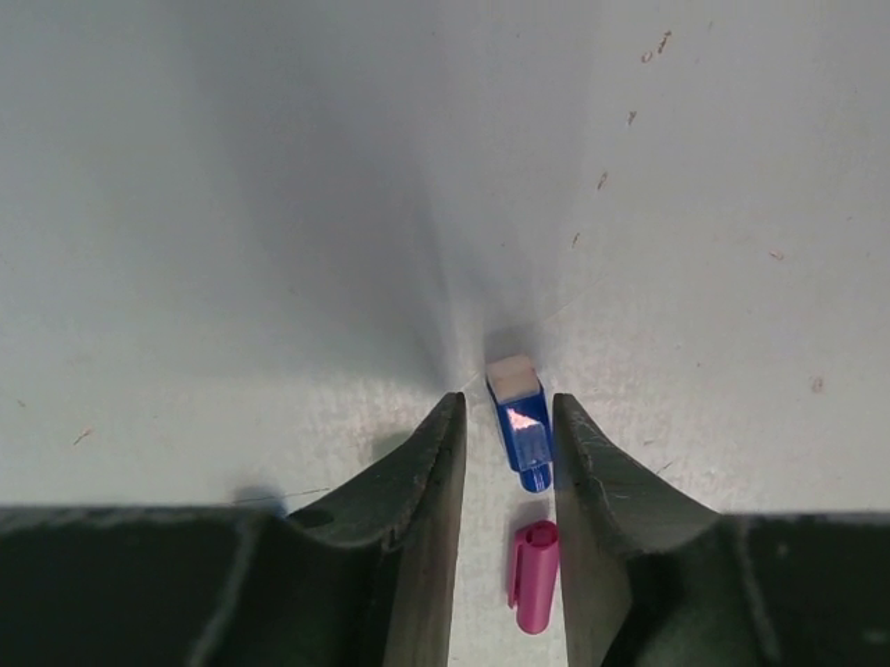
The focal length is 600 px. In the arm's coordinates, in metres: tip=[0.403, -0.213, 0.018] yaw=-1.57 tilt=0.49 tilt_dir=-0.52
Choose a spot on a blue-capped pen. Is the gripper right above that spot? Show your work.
Blue-capped pen: at (512, 381)
Spot straight below the gripper: (508, 405)
Offset right in the picture ~ 0.002 m
Offset up in the picture ~ 0.005 m
Picture right, in the arm's axes = (cos(yaw), sin(yaw)) = (cos(-1.57), sin(-1.57)) = (0.001, -1.000)
Picture up, in the arm's axes = (-sin(yaw), cos(yaw)) = (1.000, 0.001)
Move = offset right * picture right + offset up * picture up = 0.002 * (0.001, -1.000) + 0.005 * (1.000, 0.001) = (0.005, -0.002) m
Goal = tip + move = (0.403, -0.213) + (0.005, -0.002) = (0.408, -0.215) m
Length of the move = sqrt(0.005**2 + (-0.002)**2) = 0.005 m
Lined up (within 0.02 m)? 0.005 < 0.02, so yes
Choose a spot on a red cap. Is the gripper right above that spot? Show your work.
Red cap: at (537, 541)
Spot straight below the gripper: (508, 405)
Offset right in the picture ~ 0.010 m
Offset up in the picture ~ -0.053 m
Picture right, in the arm's axes = (cos(yaw), sin(yaw)) = (cos(-1.57), sin(-1.57)) = (0.001, -1.000)
Picture up, in the arm's axes = (-sin(yaw), cos(yaw)) = (1.000, 0.001)
Move = offset right * picture right + offset up * picture up = 0.010 * (0.001, -1.000) + (-0.053) * (1.000, 0.001) = (-0.053, -0.010) m
Goal = tip + move = (0.403, -0.213) + (-0.053, -0.010) = (0.350, -0.223) m
Length of the move = sqrt((-0.053)**2 + (-0.010)**2) = 0.054 m
Lined up (within 0.02 m)? 0.054 >= 0.02, so no
